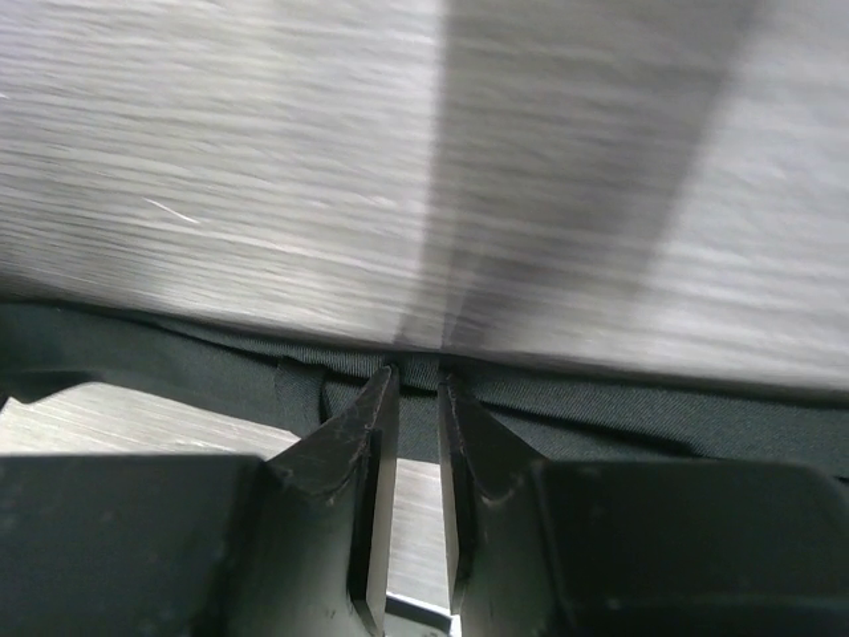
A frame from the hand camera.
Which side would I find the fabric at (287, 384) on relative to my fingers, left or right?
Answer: left
